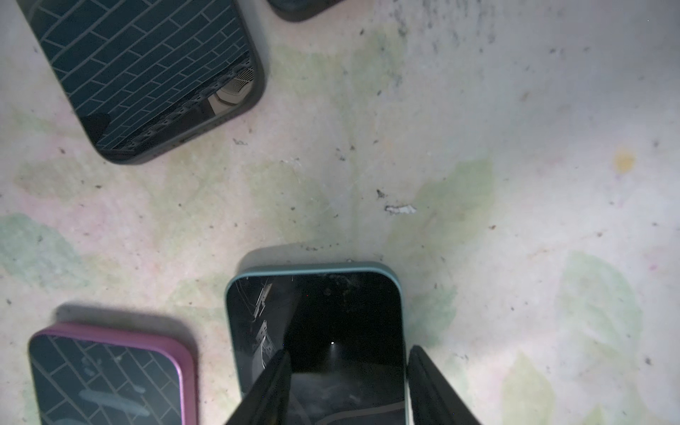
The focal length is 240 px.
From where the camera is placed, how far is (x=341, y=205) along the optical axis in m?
0.094

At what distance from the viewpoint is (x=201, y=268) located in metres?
0.102

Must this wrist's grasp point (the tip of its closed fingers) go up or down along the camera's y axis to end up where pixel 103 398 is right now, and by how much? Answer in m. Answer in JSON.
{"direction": "down", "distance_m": 0.024}

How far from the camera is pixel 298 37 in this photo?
3.37 inches

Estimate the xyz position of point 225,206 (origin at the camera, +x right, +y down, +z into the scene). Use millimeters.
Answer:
(-48, -5, 98)

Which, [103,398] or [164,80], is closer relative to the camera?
[164,80]

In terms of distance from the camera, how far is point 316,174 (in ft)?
0.306

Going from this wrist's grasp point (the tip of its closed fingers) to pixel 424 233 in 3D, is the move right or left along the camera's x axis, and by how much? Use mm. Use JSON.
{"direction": "right", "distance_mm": 32}

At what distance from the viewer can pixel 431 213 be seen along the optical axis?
93mm

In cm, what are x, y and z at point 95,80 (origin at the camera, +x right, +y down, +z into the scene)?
(-9.1, -4.8, 8.8)

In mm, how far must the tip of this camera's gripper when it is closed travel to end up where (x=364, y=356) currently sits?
8

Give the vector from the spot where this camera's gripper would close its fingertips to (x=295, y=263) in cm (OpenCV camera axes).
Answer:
(-2.0, -3.4, 0.4)

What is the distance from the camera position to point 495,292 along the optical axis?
0.096 meters

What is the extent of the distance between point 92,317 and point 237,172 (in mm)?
96

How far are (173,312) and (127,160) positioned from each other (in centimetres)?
6.2

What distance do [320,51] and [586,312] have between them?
0.139 metres

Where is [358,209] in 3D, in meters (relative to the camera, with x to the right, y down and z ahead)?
(0.006, -0.004, 0.094)

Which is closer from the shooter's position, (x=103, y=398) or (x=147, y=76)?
(x=147, y=76)

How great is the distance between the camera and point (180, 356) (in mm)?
102

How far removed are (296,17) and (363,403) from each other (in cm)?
13.9

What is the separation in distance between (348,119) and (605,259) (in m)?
0.110

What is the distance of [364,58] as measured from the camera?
0.085 metres

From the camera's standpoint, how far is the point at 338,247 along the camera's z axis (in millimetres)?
97

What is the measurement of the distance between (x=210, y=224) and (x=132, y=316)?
5.7 cm
